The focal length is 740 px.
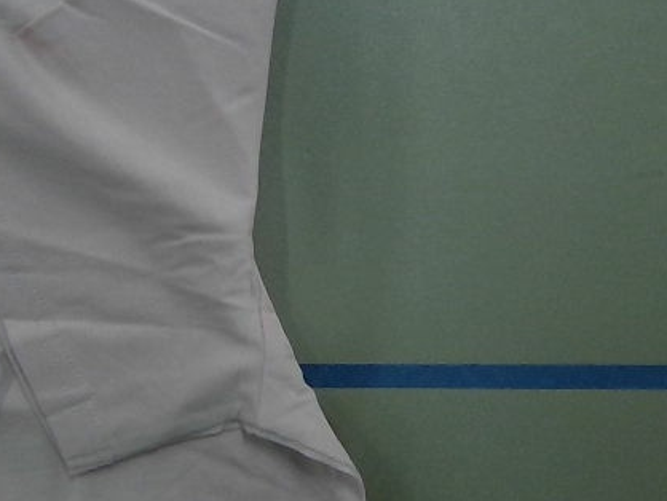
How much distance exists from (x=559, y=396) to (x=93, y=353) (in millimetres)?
187

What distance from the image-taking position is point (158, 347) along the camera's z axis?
0.951 ft

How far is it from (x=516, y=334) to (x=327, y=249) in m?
0.083

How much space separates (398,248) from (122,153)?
4.62 inches

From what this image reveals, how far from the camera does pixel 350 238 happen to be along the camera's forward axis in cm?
29.9

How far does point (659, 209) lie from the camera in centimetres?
30.4

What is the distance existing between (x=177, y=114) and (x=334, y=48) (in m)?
0.069

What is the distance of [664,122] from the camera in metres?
0.303

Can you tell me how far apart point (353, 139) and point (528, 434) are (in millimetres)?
138

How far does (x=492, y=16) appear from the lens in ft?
0.984

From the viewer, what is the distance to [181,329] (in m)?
0.290

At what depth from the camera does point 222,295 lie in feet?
0.948

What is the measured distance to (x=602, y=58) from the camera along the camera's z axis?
11.88 inches

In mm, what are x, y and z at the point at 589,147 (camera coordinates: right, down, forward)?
(103, -41, 302)

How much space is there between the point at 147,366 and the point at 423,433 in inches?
4.48

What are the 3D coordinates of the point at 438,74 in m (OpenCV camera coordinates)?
(0.042, -0.071, 0.299)

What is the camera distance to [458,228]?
0.301 meters

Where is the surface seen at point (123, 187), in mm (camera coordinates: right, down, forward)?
(-84, -25, 290)
